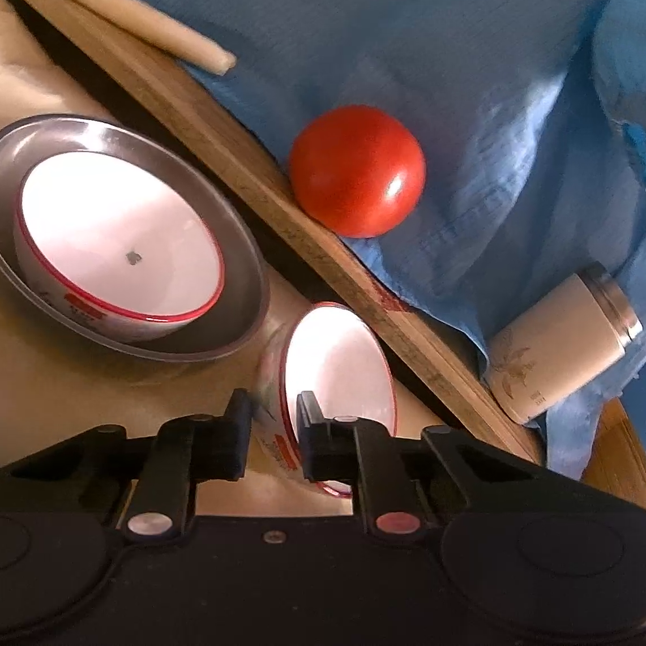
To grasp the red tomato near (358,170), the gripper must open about 67 millimetres.
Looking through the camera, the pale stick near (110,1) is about 200 millimetres away.
